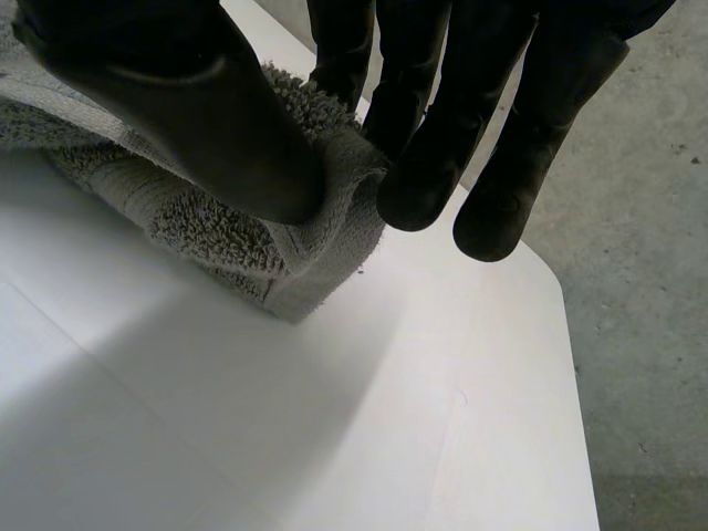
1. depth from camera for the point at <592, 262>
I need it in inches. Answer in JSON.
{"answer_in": 23.7}
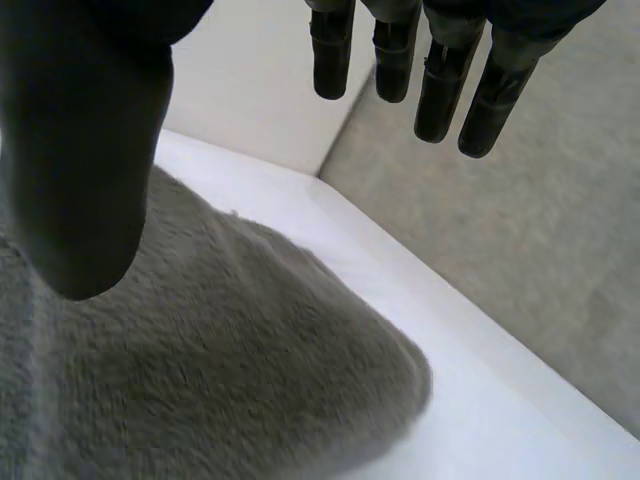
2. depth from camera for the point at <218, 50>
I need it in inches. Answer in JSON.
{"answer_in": 25.1}
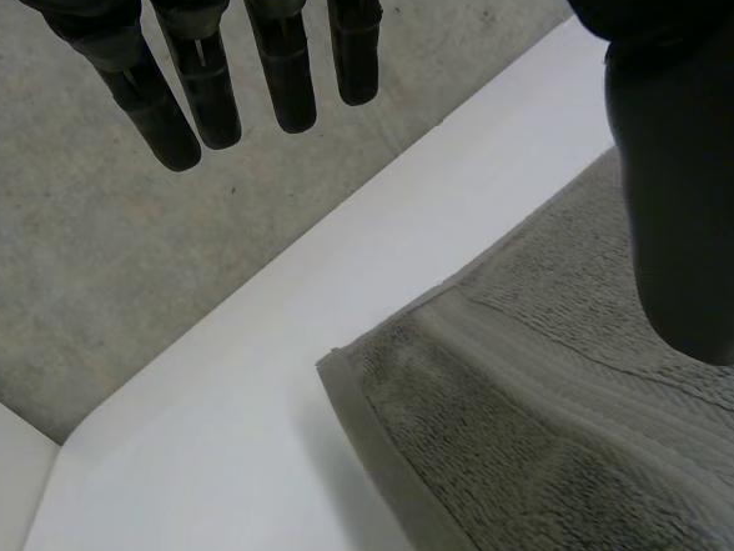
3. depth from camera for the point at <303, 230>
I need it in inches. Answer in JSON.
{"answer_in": 25.5}
